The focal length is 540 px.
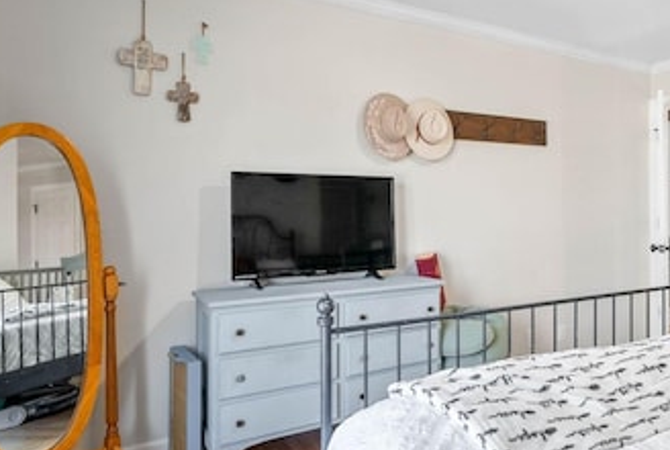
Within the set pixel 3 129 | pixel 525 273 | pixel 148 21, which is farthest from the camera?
pixel 525 273

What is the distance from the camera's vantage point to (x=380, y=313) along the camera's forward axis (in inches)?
108

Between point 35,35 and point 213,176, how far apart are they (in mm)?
941

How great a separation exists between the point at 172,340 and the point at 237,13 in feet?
5.52

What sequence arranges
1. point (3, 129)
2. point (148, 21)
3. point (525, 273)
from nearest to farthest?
1. point (3, 129)
2. point (148, 21)
3. point (525, 273)

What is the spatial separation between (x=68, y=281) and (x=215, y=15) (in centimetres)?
143

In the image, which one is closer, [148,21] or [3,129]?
[3,129]

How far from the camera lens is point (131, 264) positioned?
9.25 ft

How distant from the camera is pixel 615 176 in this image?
396 cm

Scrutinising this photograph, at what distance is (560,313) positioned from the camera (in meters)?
3.79

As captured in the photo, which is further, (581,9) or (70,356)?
(581,9)

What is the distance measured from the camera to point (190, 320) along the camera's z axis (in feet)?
9.57

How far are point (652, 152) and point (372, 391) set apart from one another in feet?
9.78

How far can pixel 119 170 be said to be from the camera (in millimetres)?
2793

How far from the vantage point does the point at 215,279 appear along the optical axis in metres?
2.95

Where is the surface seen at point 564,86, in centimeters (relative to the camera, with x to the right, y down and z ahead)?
(174, -104, 379)

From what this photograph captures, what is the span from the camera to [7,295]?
7.84ft

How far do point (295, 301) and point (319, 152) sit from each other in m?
0.91

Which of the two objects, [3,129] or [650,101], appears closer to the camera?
[3,129]

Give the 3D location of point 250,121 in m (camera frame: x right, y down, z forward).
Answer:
(-0.41, -0.55, 2.98)

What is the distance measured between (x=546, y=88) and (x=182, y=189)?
256cm

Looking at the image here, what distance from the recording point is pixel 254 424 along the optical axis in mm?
2584

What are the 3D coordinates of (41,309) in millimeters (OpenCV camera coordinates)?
(-1117, 327, 2471)
